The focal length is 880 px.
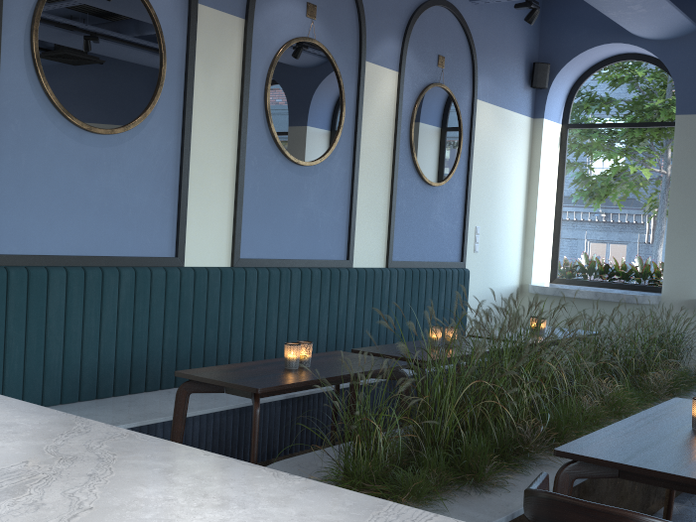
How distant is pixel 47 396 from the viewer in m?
4.35

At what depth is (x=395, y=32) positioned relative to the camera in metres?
6.82

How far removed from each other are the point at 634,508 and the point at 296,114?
3209mm

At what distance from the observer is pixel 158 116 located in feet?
16.1

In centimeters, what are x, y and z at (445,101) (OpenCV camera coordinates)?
(82, -135, 749)

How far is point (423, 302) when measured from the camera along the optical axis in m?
7.31

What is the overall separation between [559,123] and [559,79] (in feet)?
1.65

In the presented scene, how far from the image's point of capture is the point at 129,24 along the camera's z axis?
4696 millimetres

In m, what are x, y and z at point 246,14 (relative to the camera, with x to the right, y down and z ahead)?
(-0.62, -1.52, 5.43)

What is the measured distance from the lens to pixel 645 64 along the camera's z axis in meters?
8.86

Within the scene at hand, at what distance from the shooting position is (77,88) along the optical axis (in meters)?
4.46

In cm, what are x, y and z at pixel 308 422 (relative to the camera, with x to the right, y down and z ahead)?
(-24, 98, 532)

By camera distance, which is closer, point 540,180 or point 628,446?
point 628,446

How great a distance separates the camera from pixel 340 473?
10.5ft

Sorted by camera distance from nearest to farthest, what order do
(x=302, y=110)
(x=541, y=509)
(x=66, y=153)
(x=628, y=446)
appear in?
(x=541, y=509) → (x=628, y=446) → (x=66, y=153) → (x=302, y=110)

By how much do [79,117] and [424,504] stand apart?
2.67m

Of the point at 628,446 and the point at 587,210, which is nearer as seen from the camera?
the point at 628,446

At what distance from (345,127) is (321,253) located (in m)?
0.93

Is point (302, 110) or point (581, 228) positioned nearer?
point (302, 110)

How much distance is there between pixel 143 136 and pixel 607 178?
223 inches

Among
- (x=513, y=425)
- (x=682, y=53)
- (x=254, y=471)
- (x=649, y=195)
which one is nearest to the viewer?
(x=254, y=471)

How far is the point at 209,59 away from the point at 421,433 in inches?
108

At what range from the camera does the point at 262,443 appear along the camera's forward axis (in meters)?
4.99
